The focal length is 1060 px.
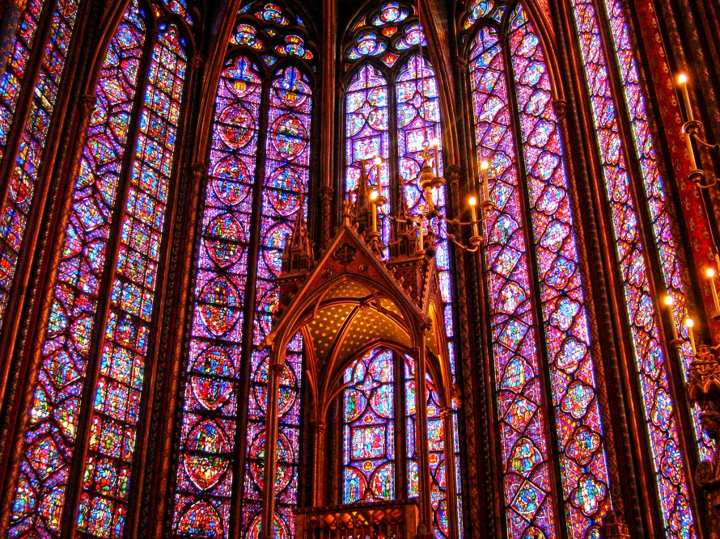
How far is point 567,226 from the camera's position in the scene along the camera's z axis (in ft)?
45.5

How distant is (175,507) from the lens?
41.9 ft

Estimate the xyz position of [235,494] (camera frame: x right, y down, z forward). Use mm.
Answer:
(-1530, 2780, 13023)

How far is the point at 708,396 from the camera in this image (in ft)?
26.9

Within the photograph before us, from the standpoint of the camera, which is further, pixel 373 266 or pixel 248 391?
pixel 248 391

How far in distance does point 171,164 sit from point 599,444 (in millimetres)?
7185

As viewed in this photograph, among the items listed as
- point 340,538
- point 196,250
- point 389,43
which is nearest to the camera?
point 340,538

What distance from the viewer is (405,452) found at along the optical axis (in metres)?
13.2

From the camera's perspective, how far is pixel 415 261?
11.5m

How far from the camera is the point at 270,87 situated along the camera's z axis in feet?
55.3

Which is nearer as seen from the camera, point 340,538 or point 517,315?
point 340,538

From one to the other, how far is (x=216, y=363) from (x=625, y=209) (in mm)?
5596

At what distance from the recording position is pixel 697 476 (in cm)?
822

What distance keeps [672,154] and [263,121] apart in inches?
321

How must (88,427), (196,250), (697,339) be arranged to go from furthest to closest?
(196,250)
(88,427)
(697,339)

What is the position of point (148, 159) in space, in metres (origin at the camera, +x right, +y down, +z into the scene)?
(-3.00, -1.56, 14.94)

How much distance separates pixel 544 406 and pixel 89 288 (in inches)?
230

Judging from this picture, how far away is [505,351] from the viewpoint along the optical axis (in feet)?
45.0

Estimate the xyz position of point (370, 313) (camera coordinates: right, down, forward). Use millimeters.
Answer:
(115, 507, 12043)

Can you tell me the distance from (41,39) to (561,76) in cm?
703

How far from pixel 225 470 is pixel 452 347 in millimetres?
3363

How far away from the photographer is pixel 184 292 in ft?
46.3

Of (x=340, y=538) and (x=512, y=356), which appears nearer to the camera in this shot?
(x=340, y=538)
